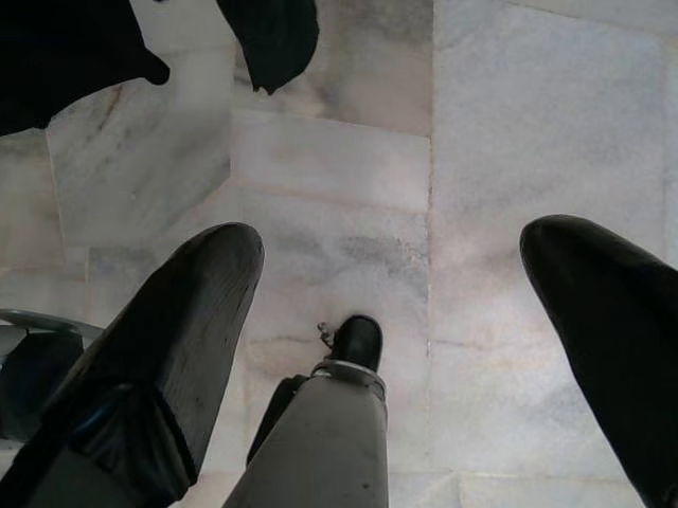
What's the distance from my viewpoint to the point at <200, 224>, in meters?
Its depth is about 0.653 meters.
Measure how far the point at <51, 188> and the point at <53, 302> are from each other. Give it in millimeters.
Roughly 184 millimeters.
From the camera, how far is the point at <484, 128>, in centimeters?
Its depth is about 61.2 centimeters.
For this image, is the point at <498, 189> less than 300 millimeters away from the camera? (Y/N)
N
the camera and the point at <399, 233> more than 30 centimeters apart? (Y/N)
Y
